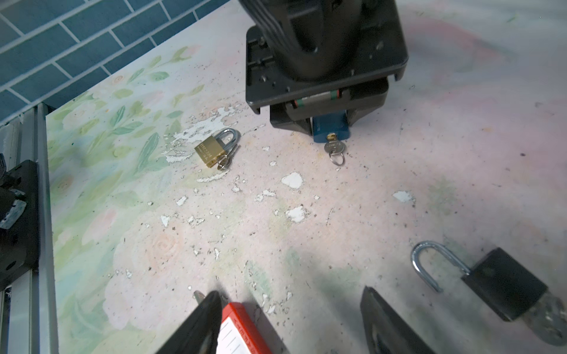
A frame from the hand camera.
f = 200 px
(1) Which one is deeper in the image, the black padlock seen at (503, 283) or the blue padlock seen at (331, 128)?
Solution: I'd go with the blue padlock.
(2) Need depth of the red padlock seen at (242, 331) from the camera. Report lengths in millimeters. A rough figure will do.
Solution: The camera is 134 millimeters from the red padlock seen at (242, 331).
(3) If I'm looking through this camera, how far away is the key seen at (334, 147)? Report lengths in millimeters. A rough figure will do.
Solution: That's 208 millimeters.
